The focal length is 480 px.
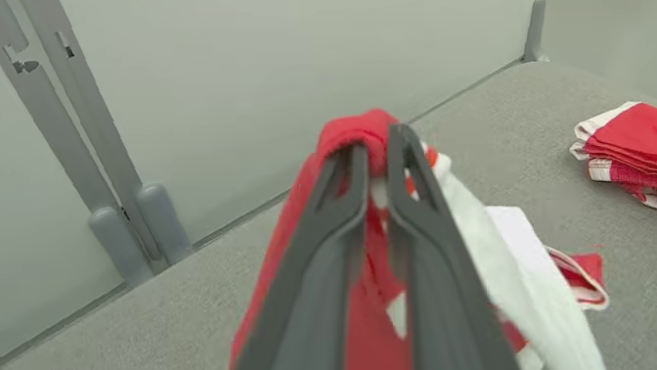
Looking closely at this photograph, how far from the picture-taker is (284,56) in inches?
28.76

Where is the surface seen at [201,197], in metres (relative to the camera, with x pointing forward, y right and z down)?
(0.803, -0.206, 0.017)

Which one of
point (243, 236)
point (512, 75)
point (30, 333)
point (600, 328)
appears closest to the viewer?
point (600, 328)

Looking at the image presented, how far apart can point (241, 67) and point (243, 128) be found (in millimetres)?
111

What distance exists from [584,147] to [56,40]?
0.586 meters

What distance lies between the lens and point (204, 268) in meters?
0.470

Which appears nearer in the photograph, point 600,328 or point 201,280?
point 600,328

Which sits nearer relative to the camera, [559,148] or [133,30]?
[559,148]

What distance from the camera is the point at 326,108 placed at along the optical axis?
0.851 meters

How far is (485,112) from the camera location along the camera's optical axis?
1.930 feet

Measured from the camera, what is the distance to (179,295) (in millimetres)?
449

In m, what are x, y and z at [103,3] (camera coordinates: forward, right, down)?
(0.535, -0.259, -0.207)

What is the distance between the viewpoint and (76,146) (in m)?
0.625

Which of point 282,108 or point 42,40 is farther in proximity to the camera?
point 282,108

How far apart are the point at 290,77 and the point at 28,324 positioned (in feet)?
1.717

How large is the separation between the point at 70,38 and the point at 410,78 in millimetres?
620

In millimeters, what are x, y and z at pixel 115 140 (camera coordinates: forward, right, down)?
(650, -283, -61)

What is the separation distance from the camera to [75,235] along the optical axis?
2.296ft

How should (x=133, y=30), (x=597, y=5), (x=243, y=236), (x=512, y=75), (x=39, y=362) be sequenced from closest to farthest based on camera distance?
(x=39, y=362) < (x=243, y=236) < (x=133, y=30) < (x=512, y=75) < (x=597, y=5)

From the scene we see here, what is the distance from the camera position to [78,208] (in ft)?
2.217

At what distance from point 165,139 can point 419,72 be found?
525mm

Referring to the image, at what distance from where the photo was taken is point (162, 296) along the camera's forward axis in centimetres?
45.2

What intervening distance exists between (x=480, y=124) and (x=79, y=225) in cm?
55.9
